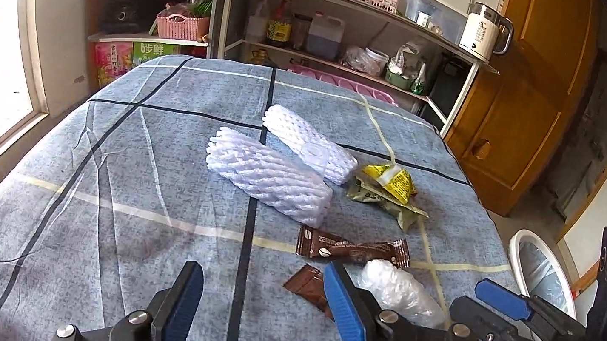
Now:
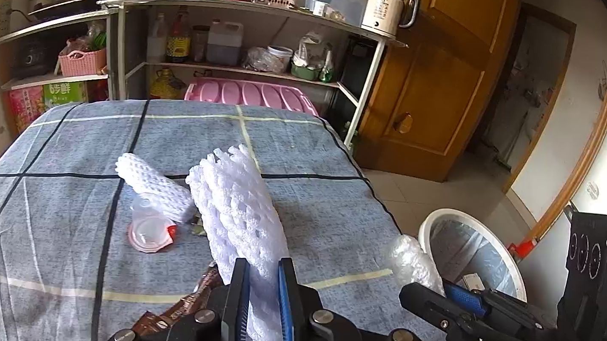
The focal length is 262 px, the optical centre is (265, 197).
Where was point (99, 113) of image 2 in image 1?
[223, 68]
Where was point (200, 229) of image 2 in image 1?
[355, 193]
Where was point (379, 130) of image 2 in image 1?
[459, 151]
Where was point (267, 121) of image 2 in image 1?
[389, 114]
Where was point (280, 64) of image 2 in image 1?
[377, 67]
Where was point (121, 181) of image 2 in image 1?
[263, 132]
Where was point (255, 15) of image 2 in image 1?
[358, 14]
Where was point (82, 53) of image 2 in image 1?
[183, 17]
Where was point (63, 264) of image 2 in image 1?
[199, 199]
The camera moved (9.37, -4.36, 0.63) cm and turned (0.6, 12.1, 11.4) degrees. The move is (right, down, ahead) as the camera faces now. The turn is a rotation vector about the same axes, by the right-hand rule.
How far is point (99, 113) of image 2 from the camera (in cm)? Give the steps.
Match in image 1: (223, 68)
Lens distortion: too large to triangulate
Depth ≈ 37.8 cm
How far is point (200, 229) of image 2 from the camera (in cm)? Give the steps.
Match in image 1: (355, 193)
Lens distortion: small
Without the rotation = (355, 193) rotated by (-0.6, -12.1, -11.4) degrees = (295, 184)
Shift in x = 295 - 200 = 95 px
Pixels from centre = 295 - 265 = 30 px
Depth = (focal length * move right - pixels from centre * move ahead) / shift = (262 * 9.37 - 30 * 0.63) / 95 = (2454.94 - 18.9) / 95 = 2436.04 / 95 = 25.6 cm
